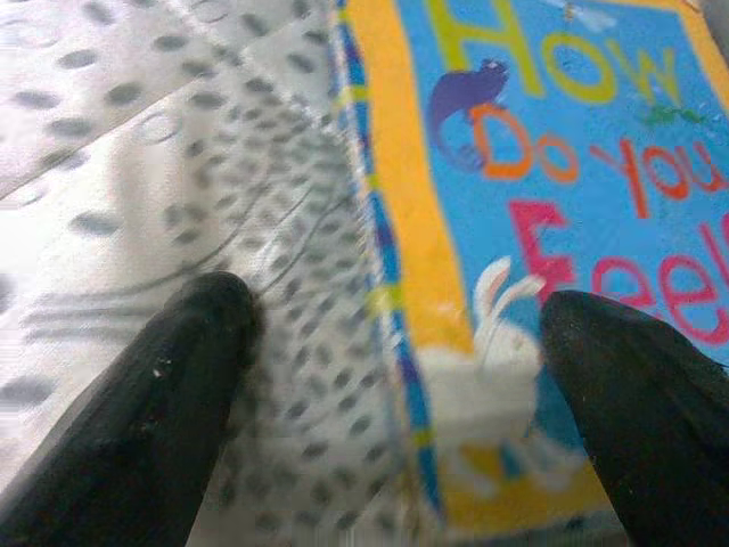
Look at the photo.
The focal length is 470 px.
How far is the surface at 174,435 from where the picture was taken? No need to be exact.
Roughly 66 millimeters.
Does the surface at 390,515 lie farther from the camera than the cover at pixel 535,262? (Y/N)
N.
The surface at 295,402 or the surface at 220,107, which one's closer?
The surface at 295,402.
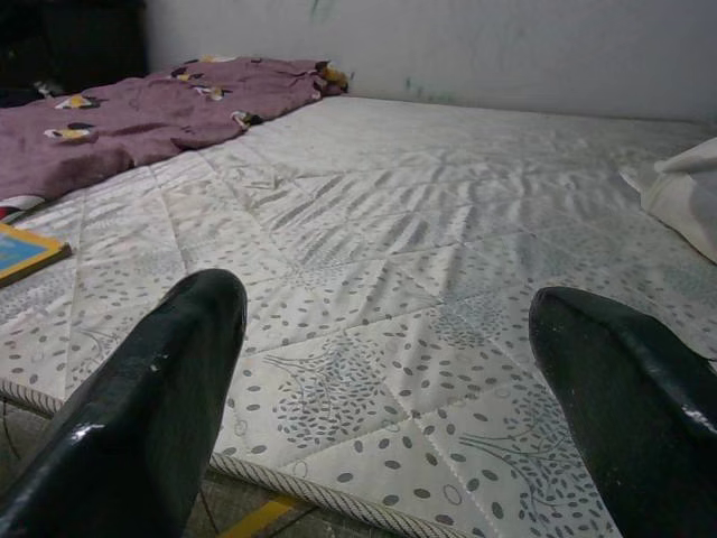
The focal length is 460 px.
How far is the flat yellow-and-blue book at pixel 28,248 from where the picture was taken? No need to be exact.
Roughly 476 millimeters.
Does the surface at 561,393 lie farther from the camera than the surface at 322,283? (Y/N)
N.
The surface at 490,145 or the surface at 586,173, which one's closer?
The surface at 586,173.
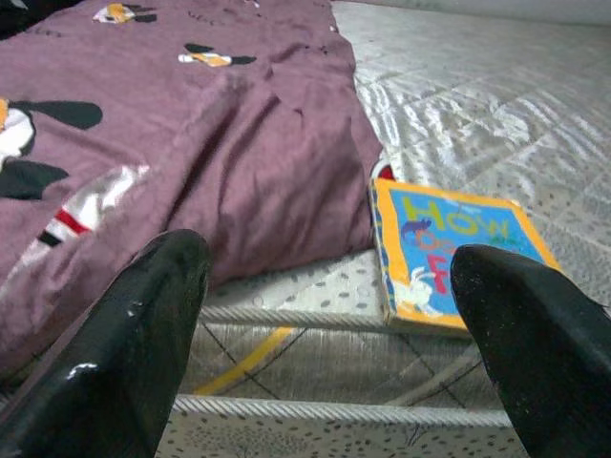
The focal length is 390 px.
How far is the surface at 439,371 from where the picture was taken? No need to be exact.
Roughly 286 millimeters.
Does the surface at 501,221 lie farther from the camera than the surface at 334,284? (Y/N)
Y.
